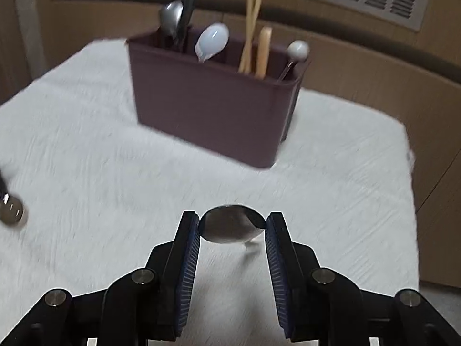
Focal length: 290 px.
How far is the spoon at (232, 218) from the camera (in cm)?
13.7
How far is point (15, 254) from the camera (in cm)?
19.5
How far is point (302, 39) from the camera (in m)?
0.400
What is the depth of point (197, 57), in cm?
33.6
